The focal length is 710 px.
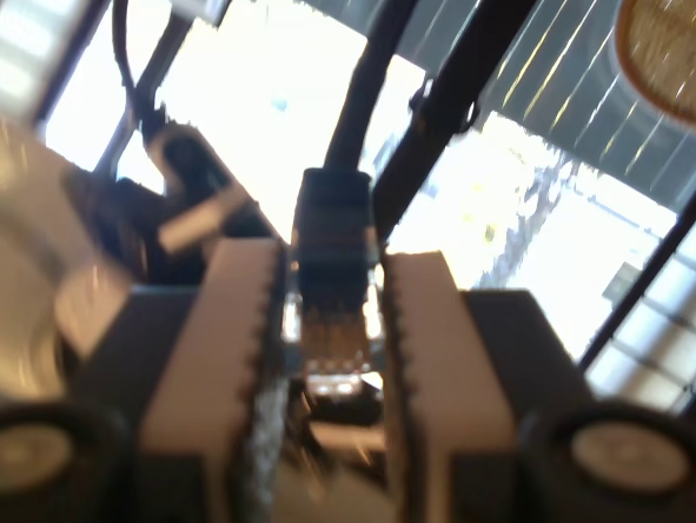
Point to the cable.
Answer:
(364, 84)

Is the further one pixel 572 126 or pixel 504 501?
pixel 572 126

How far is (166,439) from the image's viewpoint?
0.249 ft

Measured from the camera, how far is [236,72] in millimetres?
2291

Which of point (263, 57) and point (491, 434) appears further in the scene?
point (263, 57)

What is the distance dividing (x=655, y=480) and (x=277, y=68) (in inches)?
89.75

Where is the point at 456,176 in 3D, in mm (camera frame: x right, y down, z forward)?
(412, -324, 2727)

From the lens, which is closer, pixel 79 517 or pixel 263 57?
pixel 79 517

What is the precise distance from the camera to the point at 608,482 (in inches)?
2.82

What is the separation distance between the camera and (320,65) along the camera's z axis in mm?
2218

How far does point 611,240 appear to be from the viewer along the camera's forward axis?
260.3 centimetres

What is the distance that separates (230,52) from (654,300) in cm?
155.9

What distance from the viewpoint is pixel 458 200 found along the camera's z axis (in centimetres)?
273.7

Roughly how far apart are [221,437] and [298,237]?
0.06m

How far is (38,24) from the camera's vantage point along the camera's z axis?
2.65 m

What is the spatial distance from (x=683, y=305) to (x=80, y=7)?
231.9 centimetres

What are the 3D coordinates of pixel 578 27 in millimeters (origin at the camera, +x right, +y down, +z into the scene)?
(861, -872, 2707)

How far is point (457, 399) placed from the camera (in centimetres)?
8.4
